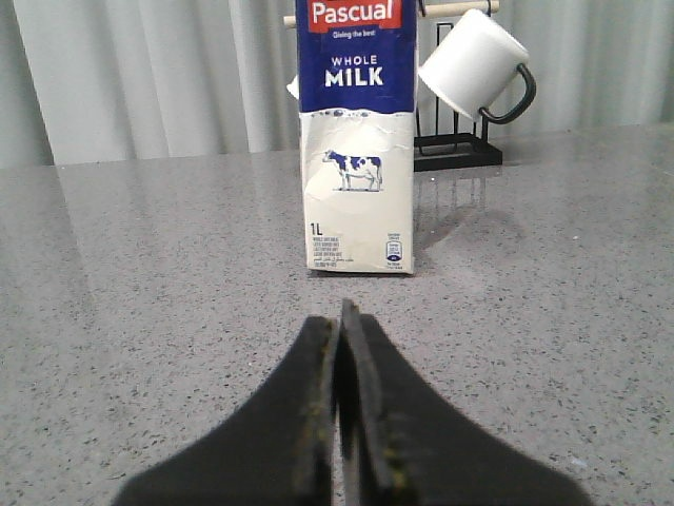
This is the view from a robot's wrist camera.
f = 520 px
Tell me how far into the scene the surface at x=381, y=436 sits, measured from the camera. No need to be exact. 66 mm
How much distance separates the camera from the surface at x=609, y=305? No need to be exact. 306 mm
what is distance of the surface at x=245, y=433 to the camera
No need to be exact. 67 mm
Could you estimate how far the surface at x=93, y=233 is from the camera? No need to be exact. 487 mm
